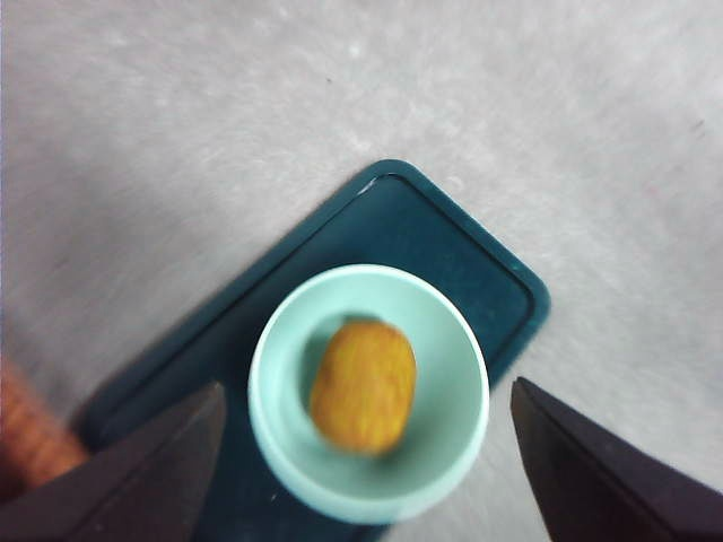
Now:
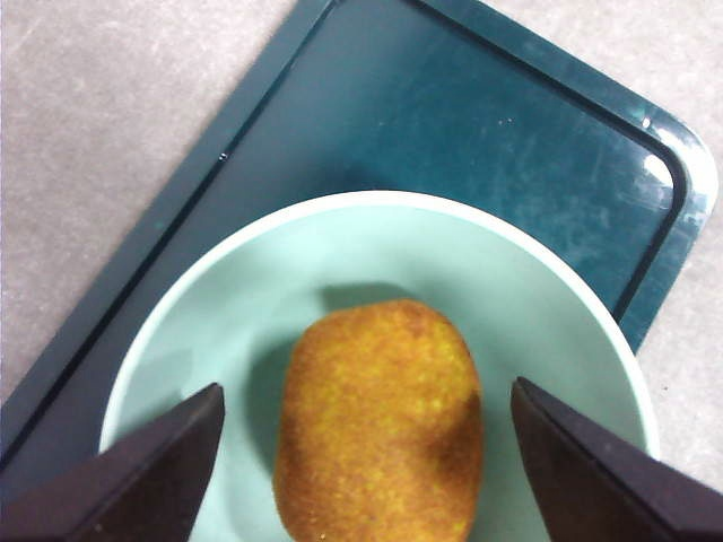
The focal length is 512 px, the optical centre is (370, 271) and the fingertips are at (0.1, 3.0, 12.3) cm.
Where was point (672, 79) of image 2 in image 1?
[538, 255]
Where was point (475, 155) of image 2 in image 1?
[432, 268]
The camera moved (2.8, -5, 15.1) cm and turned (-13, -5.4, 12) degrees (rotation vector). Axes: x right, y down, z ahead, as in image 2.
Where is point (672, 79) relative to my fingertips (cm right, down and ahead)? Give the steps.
Match in image 1: (538, 255)
Lens distortion: small
Corrected for the turn = (538, 255) rotated by (13, 5.4, -12) degrees = (581, 90)
Disparity in x = 581 − 672 = -91 px
Pixels from centre = 581 − 370 = 211 px
Depth = (focal length × move right − pixels from centre × move ahead) / disparity = (512 × 2.8 − 211 × 15.1) / (-91) = (1433.6 − 3186.1) / (-91) = -1752.5 / (-91) = 19.3 cm
Right of the camera = (x − centre x) × depth / focal length = (672 − 370) × 19.3 / 512 = 11.4 cm
Down from the camera = (y − centre y) × depth / focal length = (79 − 271) × 19.3 / 512 = -7.2 cm
Offset = (right, down, depth) − fingertips = (11.4, -7.2, 19.3) − (0.1, 3.0, 12.3) = (11.3, -10.2, 7.0) cm
Would the fingertips close on that exact spot? no
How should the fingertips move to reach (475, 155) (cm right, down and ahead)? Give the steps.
Match in image 1: (432, 268)
Lens distortion: small, but the parallax is too slight for a reliable depth
Estimated depth ≈ 18.4 cm
Right of the camera = (x − centre x) × depth / focal length = (475 − 370) × 18.4 / 512 = 3.8 cm
Down from the camera = (y − centre y) × depth / focal length = (155 − 271) × 18.4 / 512 = -4.2 cm
Offset = (right, down, depth) − fingertips = (3.8, -4.2, 18.4) − (0.1, 3.0, 12.3) = (3.7, -7.2, 6.1) cm
Would the fingertips close on that exact spot? no
